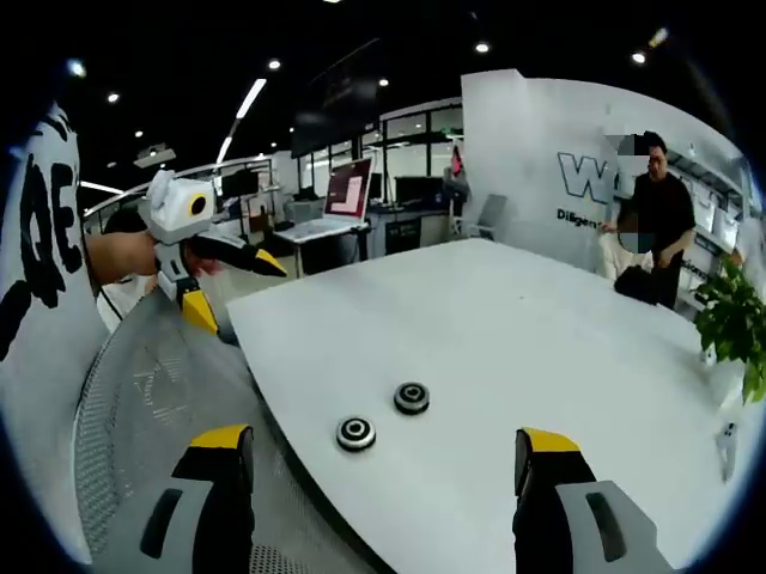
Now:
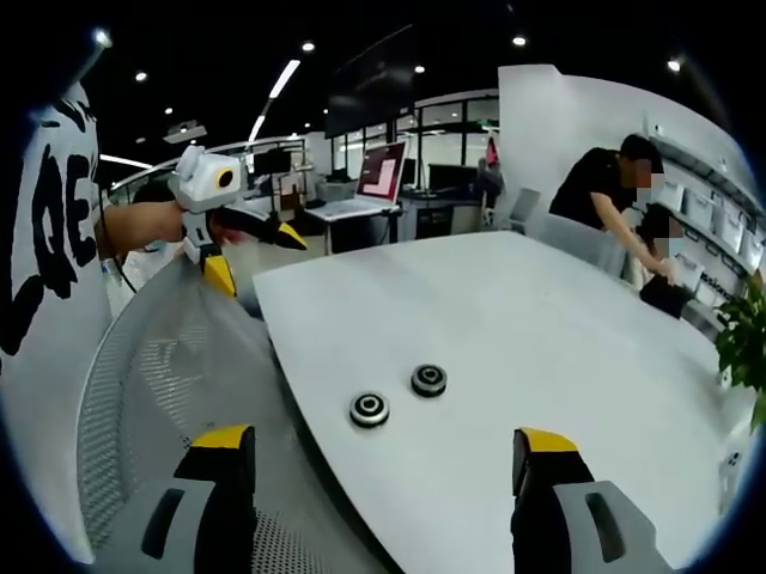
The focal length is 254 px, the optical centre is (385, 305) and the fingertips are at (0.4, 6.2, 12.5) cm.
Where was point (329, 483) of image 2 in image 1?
[323, 507]
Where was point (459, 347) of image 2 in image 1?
[438, 361]
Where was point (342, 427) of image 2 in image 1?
[330, 452]
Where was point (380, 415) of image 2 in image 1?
[366, 438]
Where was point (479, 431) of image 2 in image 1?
[467, 443]
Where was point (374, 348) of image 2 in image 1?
[353, 370]
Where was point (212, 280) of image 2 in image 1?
[192, 318]
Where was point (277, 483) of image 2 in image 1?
[269, 507]
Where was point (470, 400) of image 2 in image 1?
[456, 412]
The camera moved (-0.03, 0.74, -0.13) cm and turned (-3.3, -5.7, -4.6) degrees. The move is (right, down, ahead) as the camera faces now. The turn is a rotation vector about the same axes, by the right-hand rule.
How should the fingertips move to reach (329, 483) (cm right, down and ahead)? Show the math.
Match in image 1: (323, 507)
Lens distortion: too large to triangulate
Depth ≈ 19.8 cm
Right of the camera ≈ -5.4 cm
Down from the camera ≈ 17.4 cm
From the fingertips = (right, down, depth) − fingertips = (-5.4, 17.4, 19.8) − (0.4, 6.2, 12.5) = (-5.8, 11.2, 7.3) cm
Between the fingers? no
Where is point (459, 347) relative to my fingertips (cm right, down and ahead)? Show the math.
Match in image 1: (438, 361)
Lens distortion: small
Without the rotation = (438, 361) rotated by (3.3, 5.7, 4.6) degrees = (460, 352)
Parallax in y = 352 − 347 = 5 px, too small to triangulate
Depth ≈ 36.7 cm
Right of the camera ≈ 11.1 cm
Down from the camera ≈ 6.4 cm
From the fingertips = (right, down, depth) − fingertips = (11.1, 6.4, 36.7) − (0.4, 6.2, 12.5) = (10.7, 0.2, 24.2) cm
Between the fingers? no
